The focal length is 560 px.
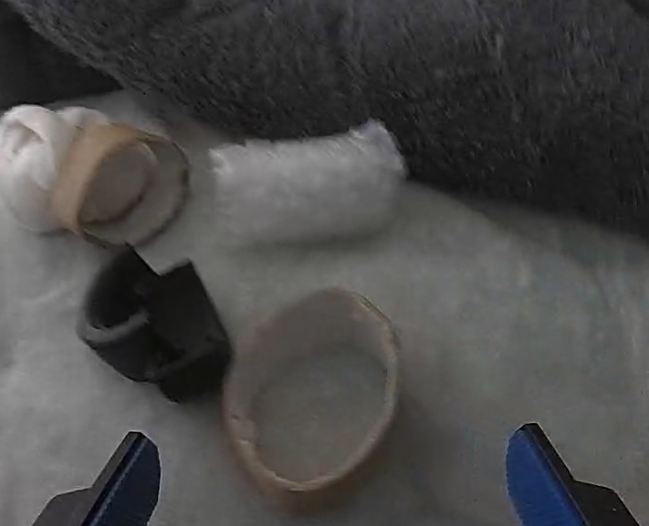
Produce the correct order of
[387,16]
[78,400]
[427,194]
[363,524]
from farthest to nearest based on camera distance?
[427,194]
[387,16]
[78,400]
[363,524]

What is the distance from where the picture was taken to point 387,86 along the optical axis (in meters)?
0.200

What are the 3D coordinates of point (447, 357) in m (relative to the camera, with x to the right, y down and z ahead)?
(0.036, 0.027, 0.158)

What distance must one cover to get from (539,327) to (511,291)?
0.017m

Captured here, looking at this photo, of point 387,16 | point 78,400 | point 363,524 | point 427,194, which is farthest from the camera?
point 427,194

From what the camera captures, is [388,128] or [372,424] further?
[388,128]

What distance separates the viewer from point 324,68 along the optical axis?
0.682 ft

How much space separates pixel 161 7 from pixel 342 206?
0.125m

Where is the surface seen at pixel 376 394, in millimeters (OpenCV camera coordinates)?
(14, 36, 150)

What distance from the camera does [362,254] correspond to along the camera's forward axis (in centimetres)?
19.4

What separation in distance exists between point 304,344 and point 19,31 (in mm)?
258

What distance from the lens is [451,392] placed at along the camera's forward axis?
0.150m

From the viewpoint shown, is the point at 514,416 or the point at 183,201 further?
the point at 183,201

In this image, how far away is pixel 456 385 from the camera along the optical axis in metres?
0.151

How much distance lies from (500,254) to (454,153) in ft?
0.138

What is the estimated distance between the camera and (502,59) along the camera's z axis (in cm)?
18.1

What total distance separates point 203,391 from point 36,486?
5.5 cm

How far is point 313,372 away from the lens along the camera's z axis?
0.513ft

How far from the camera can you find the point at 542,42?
17.7cm

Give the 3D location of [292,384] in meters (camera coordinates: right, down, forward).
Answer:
(-0.009, 0.034, 0.154)

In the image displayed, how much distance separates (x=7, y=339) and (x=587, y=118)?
0.698 feet

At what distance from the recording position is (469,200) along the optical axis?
21.5 cm

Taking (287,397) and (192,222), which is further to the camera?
(192,222)
